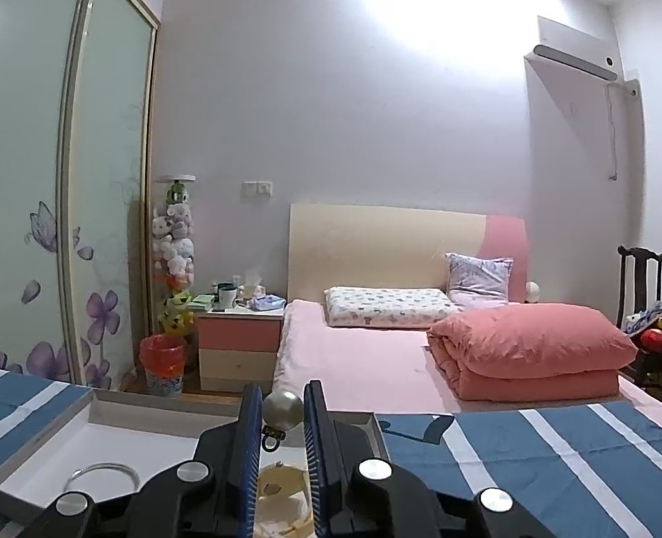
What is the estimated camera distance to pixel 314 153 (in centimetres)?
224.9

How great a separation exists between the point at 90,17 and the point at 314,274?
5.938 ft

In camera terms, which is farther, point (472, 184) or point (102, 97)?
point (472, 184)

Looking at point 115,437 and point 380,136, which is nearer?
point 115,437

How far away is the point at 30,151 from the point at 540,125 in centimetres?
283.7

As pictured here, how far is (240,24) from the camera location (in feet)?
6.99

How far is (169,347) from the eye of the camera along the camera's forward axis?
1.93 metres

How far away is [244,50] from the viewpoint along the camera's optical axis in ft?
7.06

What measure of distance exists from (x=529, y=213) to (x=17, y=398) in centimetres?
266.1

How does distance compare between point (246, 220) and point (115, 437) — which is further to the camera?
point (246, 220)

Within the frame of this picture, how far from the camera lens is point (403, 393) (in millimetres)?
1217

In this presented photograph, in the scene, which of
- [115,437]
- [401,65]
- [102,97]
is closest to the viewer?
[115,437]

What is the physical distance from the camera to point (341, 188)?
2.28m

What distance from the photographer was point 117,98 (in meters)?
1.73

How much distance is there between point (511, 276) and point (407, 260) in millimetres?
680

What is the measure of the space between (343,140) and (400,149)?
1.135 feet

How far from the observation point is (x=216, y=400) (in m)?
1.92

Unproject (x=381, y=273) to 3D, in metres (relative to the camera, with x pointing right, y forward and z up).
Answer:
(0.287, 2.266, -0.024)

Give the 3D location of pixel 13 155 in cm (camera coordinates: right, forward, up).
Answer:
(-108.7, 101.8, 42.7)

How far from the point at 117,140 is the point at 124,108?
0.21 m

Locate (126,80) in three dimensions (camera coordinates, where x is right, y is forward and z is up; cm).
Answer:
(-108.5, 180.2, 106.6)

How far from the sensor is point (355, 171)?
2270 millimetres

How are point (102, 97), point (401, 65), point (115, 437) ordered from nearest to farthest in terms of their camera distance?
1. point (115, 437)
2. point (102, 97)
3. point (401, 65)
